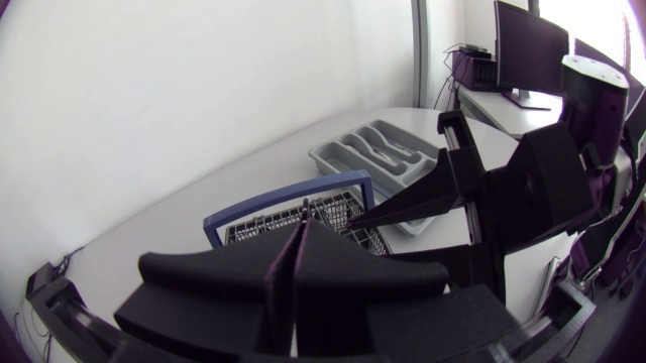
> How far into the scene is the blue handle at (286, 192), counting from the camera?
252 mm
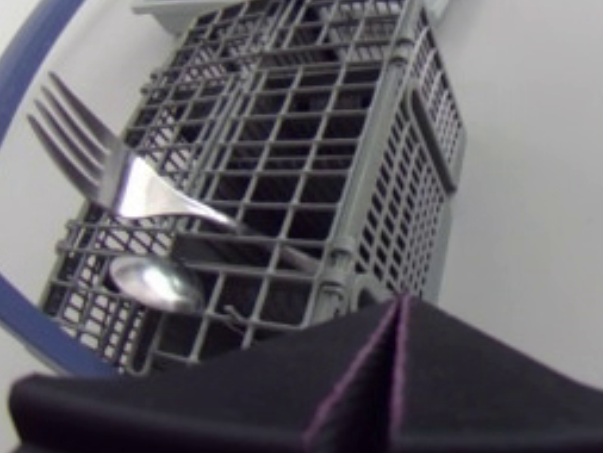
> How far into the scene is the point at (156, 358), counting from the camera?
196 mm
